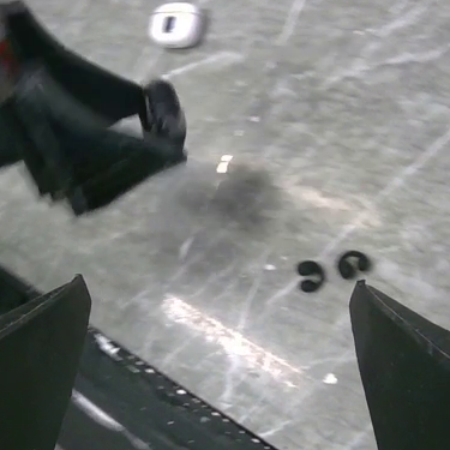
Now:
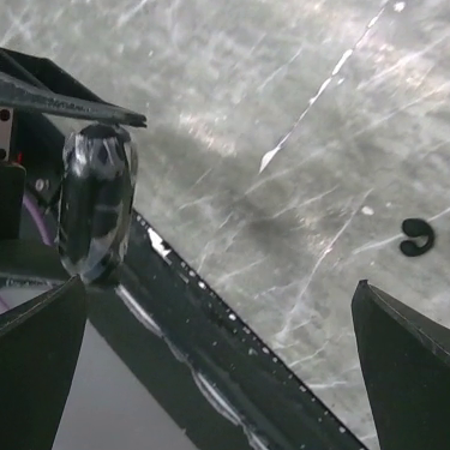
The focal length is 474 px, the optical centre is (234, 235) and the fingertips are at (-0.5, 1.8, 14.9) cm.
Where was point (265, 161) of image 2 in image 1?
[184, 251]
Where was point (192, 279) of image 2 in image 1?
[141, 367]
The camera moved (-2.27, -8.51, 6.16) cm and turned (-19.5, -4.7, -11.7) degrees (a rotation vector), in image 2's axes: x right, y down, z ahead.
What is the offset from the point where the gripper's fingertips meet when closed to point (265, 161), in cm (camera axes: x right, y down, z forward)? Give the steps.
Match in image 1: (184, 251)
Lens distortion: small
Corrected for the turn = (184, 251) rotated by (19.5, 4.7, 11.7) degrees = (236, 79)
Disparity in y = 79 - 161 = -82 px
Pixels from centre = 79 - 235 = -156 px
Depth = (focal length * move down - pixels from centre * move ahead) / disparity = (474 * (-8.51) - (-156) * 6.16) / (-82) = (-4033.74 - (-960.96)) / (-82) = -3072.78 / (-82) = 37.5 cm
Right of the camera = (x - centre x) * depth / focal length = (265 - 234) * 37.5 / 474 = 2.5 cm
Down from the camera = (y - centre y) * depth / focal length = (161 - 235) * 37.5 / 474 = -5.9 cm
From the fingertips = (right, down, depth) - fingertips = (2.5, -5.9, 37.5) - (-0.5, 1.8, 14.9) = (3.0, -7.7, 22.6) cm
Between the fingers? no
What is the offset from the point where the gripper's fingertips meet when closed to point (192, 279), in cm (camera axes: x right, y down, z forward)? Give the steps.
Match in image 1: (141, 367)
Lens distortion: small
Corrected for the turn = (141, 367) rotated by (19.5, 4.7, 11.7) degrees = (175, 186)
Disparity in y = 186 - 279 = -93 px
Pixels from centre = 186 - 235 = -49 px
Depth = (focal length * move down - pixels from centre * move ahead) / disparity = (474 * (-8.51) - (-49) * 6.16) / (-93) = (-4033.74 - (-301.84)) / (-93) = -3731.9 / (-93) = 40.1 cm
Right of the camera = (x - centre x) * depth / focal length = (192 - 234) * 40.1 / 474 = -3.6 cm
Down from the camera = (y - centre y) * depth / focal length = (279 - 235) * 40.1 / 474 = 3.7 cm
From the fingertips = (right, down, depth) - fingertips = (-3.6, 3.7, 40.1) - (-0.5, 1.8, 14.9) = (-3.1, 1.9, 25.2) cm
Between the fingers? no
